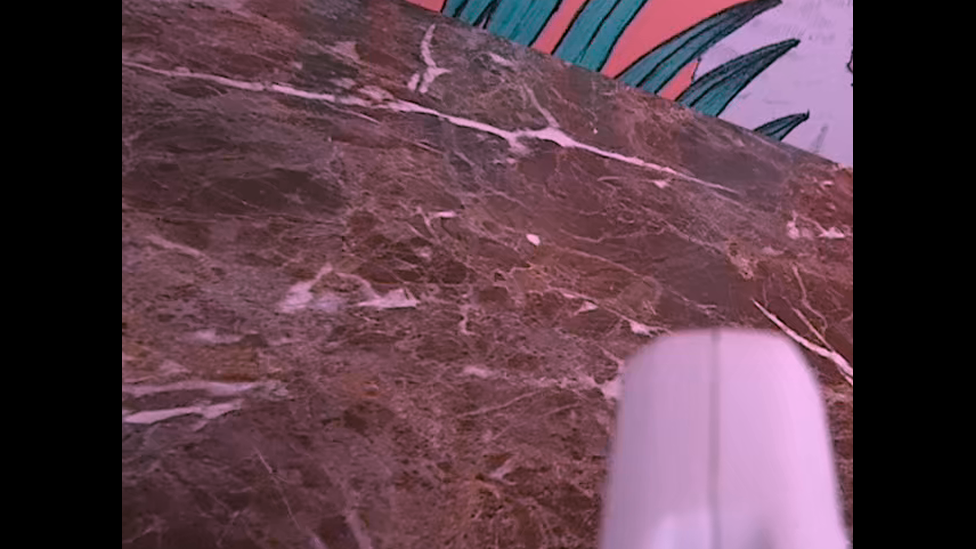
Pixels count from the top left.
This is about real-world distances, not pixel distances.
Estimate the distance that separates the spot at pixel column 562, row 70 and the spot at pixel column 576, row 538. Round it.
The spot at pixel column 576, row 538 lies at a distance from the spot at pixel column 562, row 70 of about 30 centimetres.
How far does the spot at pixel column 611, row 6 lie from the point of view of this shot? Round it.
The camera's distance to the spot at pixel column 611, row 6 comes out to 50 centimetres.
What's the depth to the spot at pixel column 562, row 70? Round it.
The distance from the camera to the spot at pixel column 562, row 70 is 47 centimetres.
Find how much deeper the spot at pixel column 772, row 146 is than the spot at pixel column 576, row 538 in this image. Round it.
Relative to the camera, the spot at pixel column 772, row 146 is deeper than the spot at pixel column 576, row 538 by 23 centimetres.
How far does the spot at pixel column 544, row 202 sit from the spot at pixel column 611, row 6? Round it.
Going straight from the spot at pixel column 611, row 6 to the spot at pixel column 544, row 202 covers 19 centimetres.
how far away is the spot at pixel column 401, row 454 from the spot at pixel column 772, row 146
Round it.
Between the spot at pixel column 772, row 146 and the spot at pixel column 401, row 454, the distance is 32 centimetres.
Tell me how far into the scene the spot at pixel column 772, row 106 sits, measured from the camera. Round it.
The camera's distance to the spot at pixel column 772, row 106 comes out to 51 centimetres.
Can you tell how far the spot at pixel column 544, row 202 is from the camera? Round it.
The spot at pixel column 544, row 202 lies at roughly 37 centimetres from the camera.
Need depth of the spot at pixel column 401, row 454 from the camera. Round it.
The image puts the spot at pixel column 401, row 454 at a depth of 26 centimetres.
